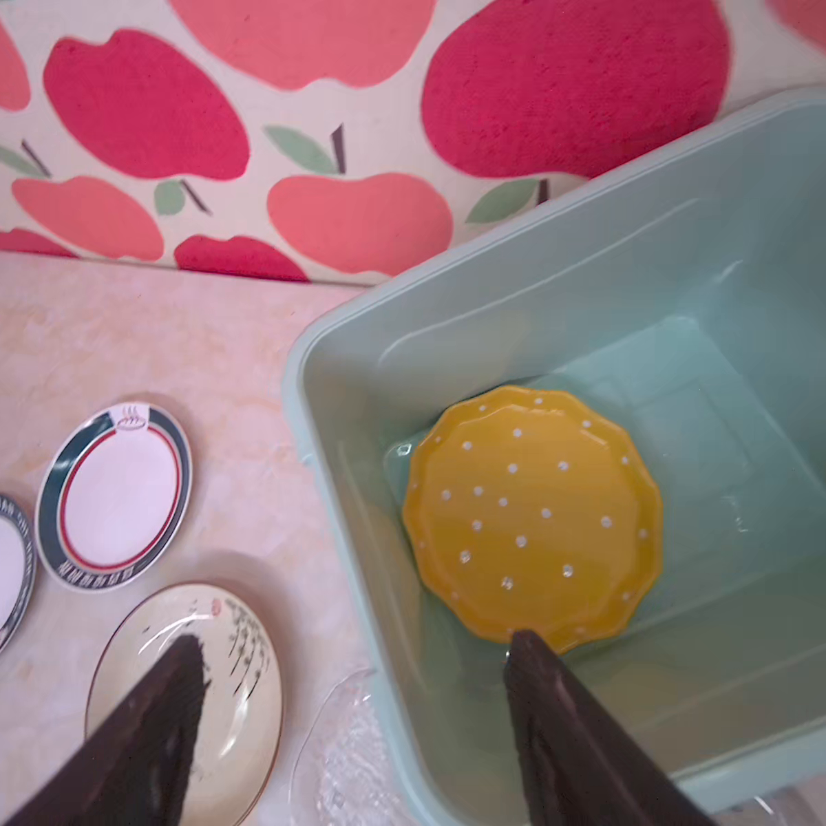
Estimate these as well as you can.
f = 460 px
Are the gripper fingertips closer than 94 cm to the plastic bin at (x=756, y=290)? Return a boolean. True
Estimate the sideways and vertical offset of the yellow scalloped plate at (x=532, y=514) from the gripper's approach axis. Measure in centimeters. 15.2 right / 16.6 down
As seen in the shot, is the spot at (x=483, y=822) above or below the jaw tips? Below
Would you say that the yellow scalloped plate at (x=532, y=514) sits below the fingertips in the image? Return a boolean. False
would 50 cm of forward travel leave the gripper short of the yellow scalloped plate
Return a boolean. False
